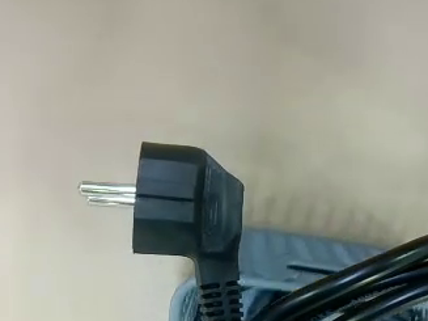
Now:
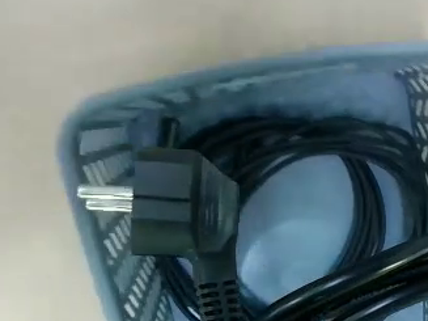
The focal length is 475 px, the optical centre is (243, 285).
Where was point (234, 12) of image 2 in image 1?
[322, 172]
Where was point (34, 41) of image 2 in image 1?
[152, 129]
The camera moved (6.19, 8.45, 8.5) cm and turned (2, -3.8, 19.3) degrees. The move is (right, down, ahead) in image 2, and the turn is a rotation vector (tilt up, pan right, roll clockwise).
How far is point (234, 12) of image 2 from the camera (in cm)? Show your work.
Same point in image 1: (322, 172)
Lens distortion: too large to triangulate
Estimated depth ≈ 28.0 cm
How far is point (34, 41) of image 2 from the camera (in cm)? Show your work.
Same point in image 1: (152, 129)
Lens distortion: too large to triangulate
Estimated depth ≈ 27.4 cm
